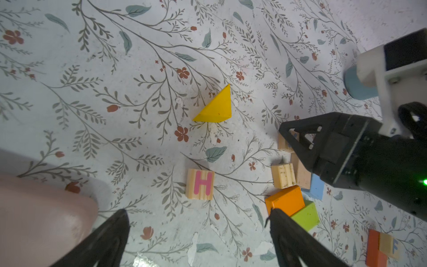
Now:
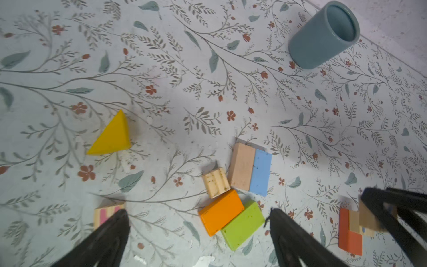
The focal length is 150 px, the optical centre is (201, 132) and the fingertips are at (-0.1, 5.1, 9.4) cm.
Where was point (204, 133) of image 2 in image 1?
[276, 129]
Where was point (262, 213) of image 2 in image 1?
[317, 214]
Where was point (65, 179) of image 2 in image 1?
[164, 134]
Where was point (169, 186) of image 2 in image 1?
[244, 168]
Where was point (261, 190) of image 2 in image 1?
[318, 193]
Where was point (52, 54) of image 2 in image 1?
[167, 17]
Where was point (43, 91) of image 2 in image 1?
[156, 47]
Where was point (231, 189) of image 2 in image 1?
[297, 185]
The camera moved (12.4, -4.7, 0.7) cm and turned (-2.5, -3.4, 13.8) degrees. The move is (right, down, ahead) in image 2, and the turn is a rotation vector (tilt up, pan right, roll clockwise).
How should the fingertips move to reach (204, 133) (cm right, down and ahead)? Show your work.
In image 1: (276, 129)
Lens distortion: small
Corrected for the turn = (276, 129) rotated by (2.5, 3.4, -13.8) degrees = (284, 103)
Parallax in x = 284 - 204 = 80 px
Pixels from centre = 284 - 201 = 83 px
Depth = (focal length · move right - pixels from centre · move ahead) / parallax = (150 · 12.4 - 83 · 0.7) / 80 = (1860 - 58.1) / 80 = 1801.9 / 80 = 22.5 cm
Right of the camera = (x - centre x) · depth / focal length = (204 - 201) · 22.5 / 150 = 0.5 cm
Down from the camera = (y - centre y) · depth / focal length = (133 - 132) · 22.5 / 150 = 0.1 cm
From the fingertips = (right, down, depth) - fingertips = (0.5, 0.1, 22.5) - (-0.1, 5.1, 9.4) = (0.6, -5.0, 13.1) cm
Would closing now pinch that exact spot? no
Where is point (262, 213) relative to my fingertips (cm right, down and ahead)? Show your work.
In image 1: (317, 214)
Lens distortion: small
Corrected for the turn = (317, 214) rotated by (2.5, 3.4, -13.8) degrees = (346, 178)
Parallax in x = 346 - 262 = 84 px
Pixels from centre = 346 - 201 = 145 px
Depth = (focal length · move right - pixels from centre · move ahead) / parallax = (150 · 12.4 - 145 · 0.7) / 84 = (1860 - 101.5) / 84 = 1758.5 / 84 = 20.9 cm
Right of the camera ≈ 8.6 cm
Down from the camera ≈ 10.6 cm
From the fingertips = (right, down, depth) - fingertips = (8.6, 10.6, 20.9) - (-0.1, 5.1, 9.4) = (8.7, 5.5, 11.5) cm
Would closing now pinch that exact spot? no
